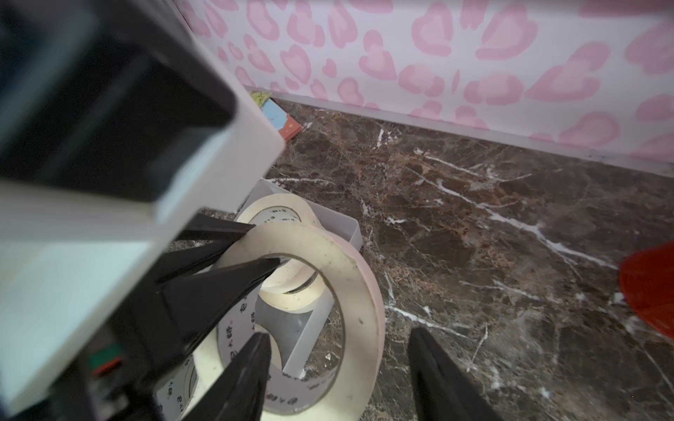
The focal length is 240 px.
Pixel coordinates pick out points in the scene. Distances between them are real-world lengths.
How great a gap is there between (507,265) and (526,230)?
0.054 metres

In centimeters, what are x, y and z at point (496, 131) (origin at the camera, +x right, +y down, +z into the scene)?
(27.2, -12.5, 39.5)

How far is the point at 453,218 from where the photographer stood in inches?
13.07

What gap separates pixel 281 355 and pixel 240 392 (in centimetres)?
26.3

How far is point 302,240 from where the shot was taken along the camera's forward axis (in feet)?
0.429

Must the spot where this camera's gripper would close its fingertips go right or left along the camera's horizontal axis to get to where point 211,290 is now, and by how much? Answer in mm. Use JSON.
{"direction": "left", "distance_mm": 52}

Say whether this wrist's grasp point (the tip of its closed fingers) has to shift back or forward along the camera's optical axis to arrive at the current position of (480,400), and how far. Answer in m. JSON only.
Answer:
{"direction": "back", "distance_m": 0.036}

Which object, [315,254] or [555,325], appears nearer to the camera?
[315,254]

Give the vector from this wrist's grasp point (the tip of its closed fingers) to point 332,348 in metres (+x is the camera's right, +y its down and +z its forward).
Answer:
(-0.002, 0.108, 0.198)

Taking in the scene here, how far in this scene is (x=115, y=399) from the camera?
0.217ft

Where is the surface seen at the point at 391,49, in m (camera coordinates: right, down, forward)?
(0.091, -0.237, 0.371)

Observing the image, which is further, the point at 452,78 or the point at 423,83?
the point at 423,83

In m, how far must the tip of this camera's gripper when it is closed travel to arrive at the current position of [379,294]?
0.042

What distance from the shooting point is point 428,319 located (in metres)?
0.285

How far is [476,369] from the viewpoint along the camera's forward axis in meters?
0.255

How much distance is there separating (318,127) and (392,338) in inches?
14.17

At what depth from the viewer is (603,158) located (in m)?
0.326

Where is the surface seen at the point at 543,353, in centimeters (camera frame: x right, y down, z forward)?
(22.2, 14.0, 24.9)

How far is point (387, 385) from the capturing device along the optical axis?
0.870 feet

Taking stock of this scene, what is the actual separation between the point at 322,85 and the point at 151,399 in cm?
52.0

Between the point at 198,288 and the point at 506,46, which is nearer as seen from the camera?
the point at 198,288

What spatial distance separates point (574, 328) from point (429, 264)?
6.05 inches

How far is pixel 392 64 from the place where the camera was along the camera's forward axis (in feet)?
1.279

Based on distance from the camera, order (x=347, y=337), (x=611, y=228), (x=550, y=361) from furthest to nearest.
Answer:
(x=611, y=228) → (x=550, y=361) → (x=347, y=337)

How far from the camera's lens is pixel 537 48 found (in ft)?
0.949

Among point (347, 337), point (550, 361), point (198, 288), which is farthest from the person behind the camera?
point (550, 361)
